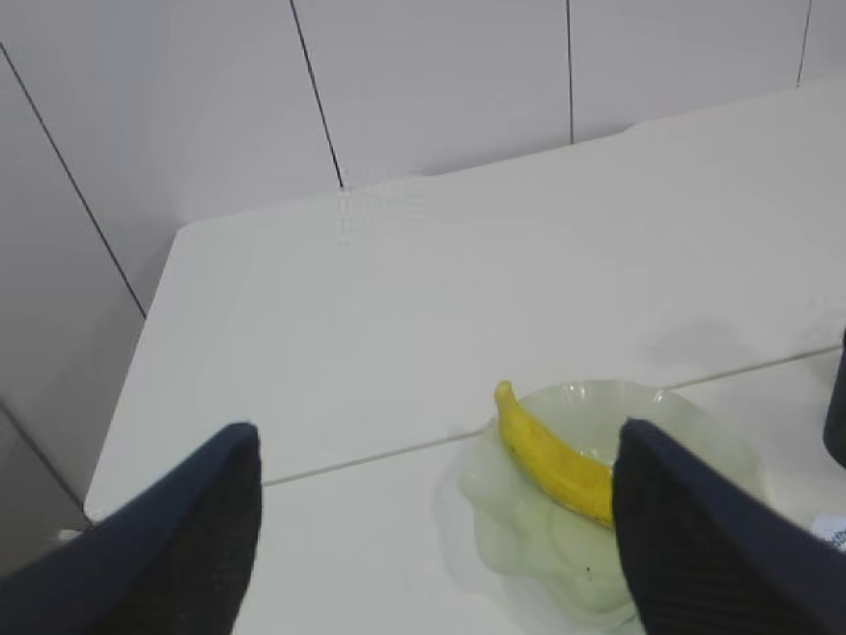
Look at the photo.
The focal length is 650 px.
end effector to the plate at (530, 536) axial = 0.31 metres.
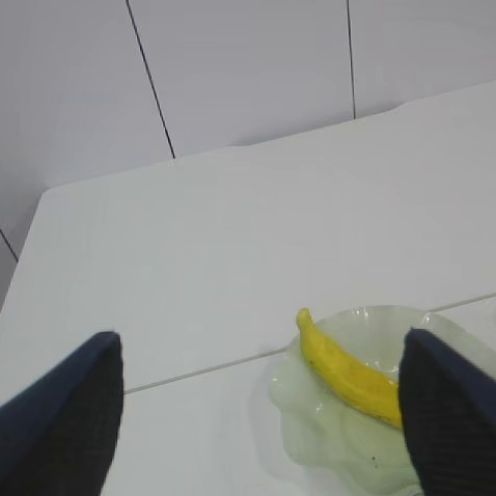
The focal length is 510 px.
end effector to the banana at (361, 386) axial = 0.32 metres.
